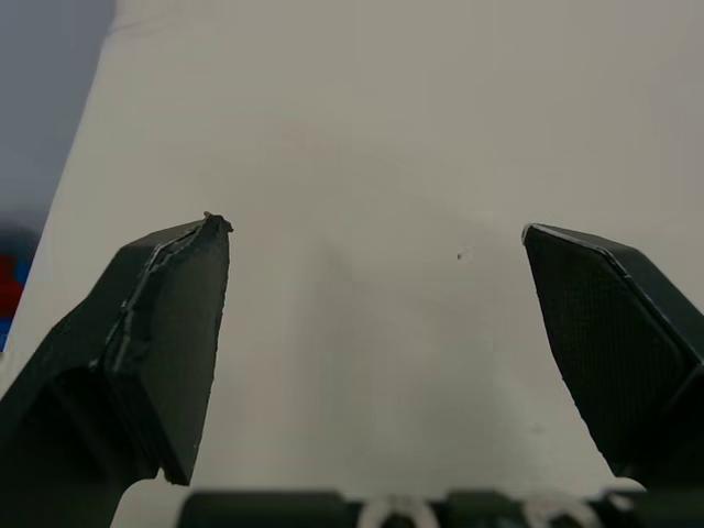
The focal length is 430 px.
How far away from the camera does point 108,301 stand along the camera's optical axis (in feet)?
0.201

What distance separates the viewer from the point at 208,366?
3.24 inches

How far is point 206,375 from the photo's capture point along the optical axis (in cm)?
8.0

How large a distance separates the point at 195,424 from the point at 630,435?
7.0 cm

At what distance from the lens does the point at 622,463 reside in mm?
66

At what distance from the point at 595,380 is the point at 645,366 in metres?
0.012

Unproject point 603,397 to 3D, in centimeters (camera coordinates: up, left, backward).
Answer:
(-2.2, -4.2, -7.1)

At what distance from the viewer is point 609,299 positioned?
6.9 cm

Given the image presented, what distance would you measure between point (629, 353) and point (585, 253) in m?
0.019

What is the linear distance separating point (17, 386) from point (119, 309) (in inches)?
0.57

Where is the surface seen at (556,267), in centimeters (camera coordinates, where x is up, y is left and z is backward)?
(-0.1, -4.1, -8.7)

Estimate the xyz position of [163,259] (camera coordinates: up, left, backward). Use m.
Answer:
(0.001, 0.030, -0.068)

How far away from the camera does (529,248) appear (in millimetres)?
99

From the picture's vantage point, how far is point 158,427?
0.061 metres

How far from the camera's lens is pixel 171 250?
7.1 centimetres

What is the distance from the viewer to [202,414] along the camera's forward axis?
0.078m
